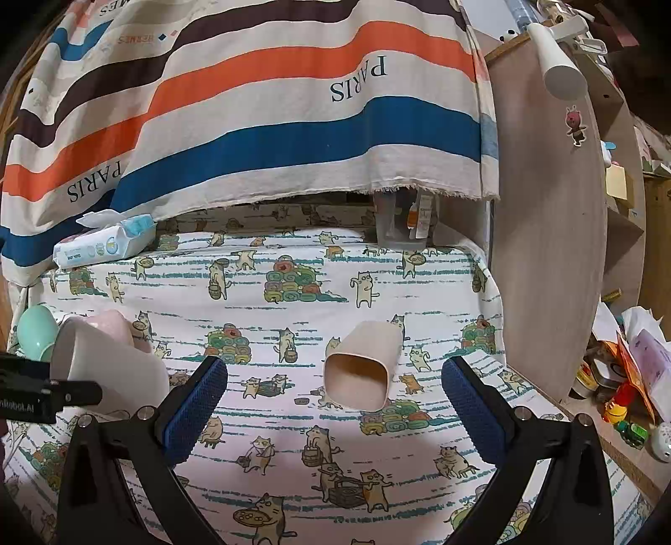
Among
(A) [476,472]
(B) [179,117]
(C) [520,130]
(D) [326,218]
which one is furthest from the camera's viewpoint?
(D) [326,218]

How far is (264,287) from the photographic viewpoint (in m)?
0.334

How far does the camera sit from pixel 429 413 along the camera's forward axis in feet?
0.785

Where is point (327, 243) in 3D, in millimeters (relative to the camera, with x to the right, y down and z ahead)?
(-13, -62, 402)

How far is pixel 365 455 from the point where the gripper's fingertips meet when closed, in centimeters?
13.3

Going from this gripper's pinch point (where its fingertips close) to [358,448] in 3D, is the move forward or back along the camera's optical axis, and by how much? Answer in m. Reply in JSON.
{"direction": "forward", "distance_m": 0.068}

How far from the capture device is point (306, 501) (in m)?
0.138

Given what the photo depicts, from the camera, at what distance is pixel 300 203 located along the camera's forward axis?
1.550ft

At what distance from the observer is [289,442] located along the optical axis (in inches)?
7.92

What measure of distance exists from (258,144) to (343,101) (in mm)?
141

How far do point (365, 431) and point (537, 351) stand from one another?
24.5 cm

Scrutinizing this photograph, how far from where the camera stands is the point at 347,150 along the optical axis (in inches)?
13.13

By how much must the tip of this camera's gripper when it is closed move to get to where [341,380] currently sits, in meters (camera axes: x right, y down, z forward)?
(0.006, 0.079, 0.163)

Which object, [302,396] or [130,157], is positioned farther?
[130,157]

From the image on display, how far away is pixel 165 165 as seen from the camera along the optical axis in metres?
0.328

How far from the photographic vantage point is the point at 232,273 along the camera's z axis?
1.060 ft

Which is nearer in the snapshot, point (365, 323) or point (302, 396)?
point (302, 396)

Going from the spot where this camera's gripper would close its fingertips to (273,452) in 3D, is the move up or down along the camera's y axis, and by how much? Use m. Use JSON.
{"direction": "down", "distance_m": 0.114}

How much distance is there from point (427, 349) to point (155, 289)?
41.8 centimetres

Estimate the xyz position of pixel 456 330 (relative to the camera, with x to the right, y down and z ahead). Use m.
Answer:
(0.194, 0.077, 0.376)

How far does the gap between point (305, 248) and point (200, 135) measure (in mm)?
254

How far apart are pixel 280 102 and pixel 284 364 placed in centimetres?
37.5

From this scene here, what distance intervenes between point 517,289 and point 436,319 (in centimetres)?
13.5

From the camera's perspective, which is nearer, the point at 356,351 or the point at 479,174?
the point at 356,351

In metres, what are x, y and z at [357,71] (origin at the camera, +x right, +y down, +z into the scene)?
(0.031, -0.302, 0.274)

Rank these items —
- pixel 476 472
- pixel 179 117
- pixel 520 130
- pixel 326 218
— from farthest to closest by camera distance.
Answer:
pixel 326 218 → pixel 179 117 → pixel 520 130 → pixel 476 472

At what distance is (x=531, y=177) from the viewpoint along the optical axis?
246 millimetres
